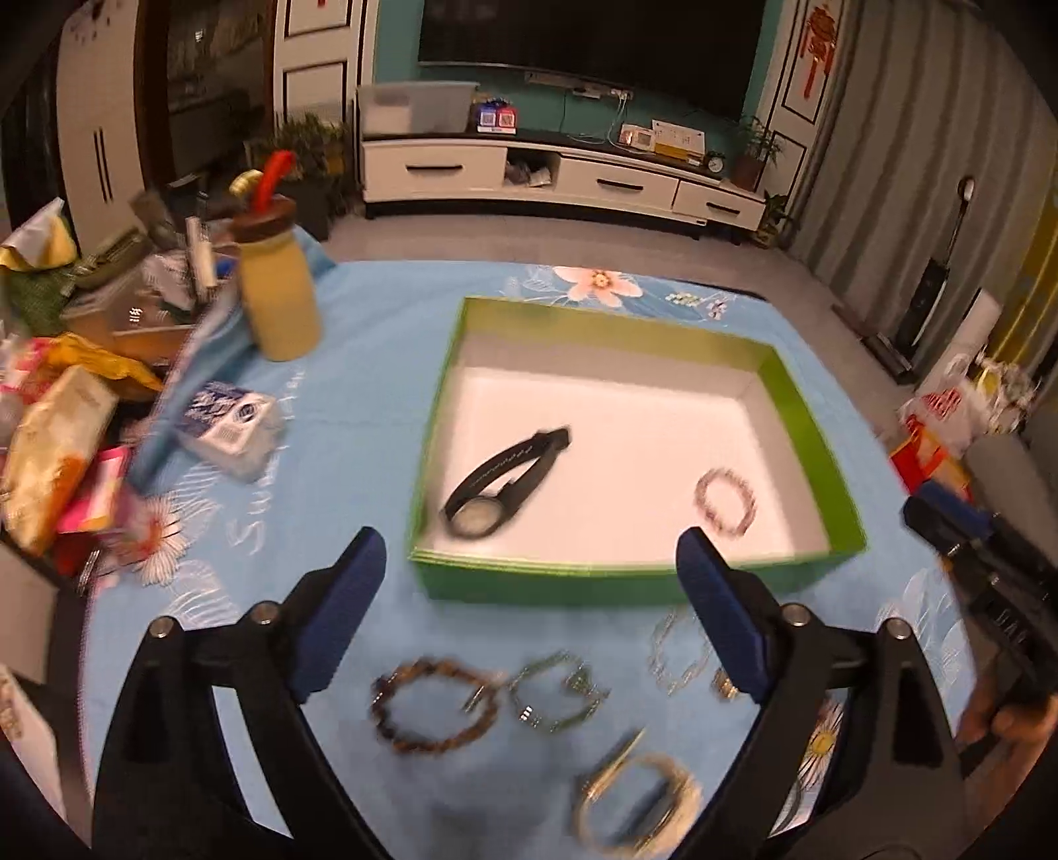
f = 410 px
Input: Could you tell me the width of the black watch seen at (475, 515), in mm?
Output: 35 millimeters
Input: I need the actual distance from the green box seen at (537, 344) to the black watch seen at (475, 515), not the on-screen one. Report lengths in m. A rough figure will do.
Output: 0.15 meters
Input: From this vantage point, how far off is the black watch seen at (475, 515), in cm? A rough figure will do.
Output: 23 centimeters
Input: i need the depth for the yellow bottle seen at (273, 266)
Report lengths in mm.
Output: 268 millimeters
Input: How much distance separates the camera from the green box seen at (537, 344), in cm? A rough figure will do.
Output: 32 centimeters
